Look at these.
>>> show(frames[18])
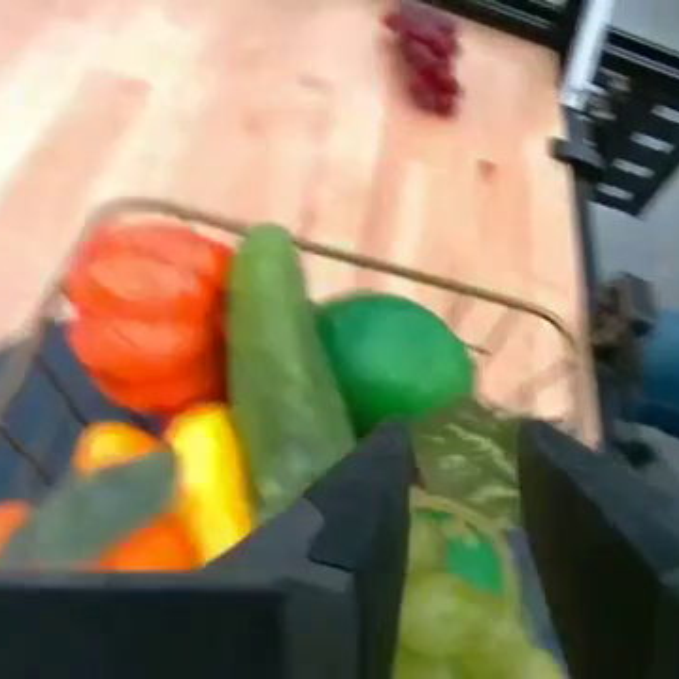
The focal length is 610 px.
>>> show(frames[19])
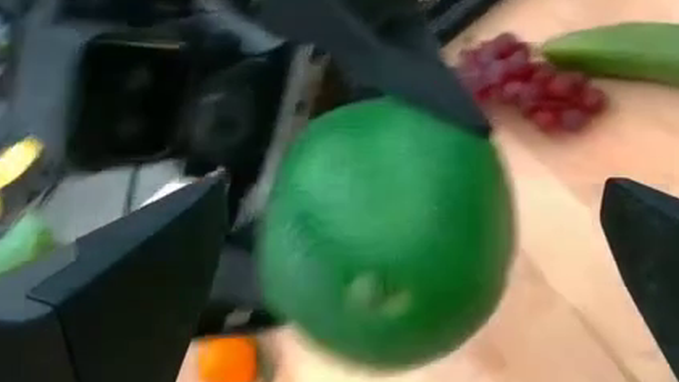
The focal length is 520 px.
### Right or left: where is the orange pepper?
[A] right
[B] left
[B] left

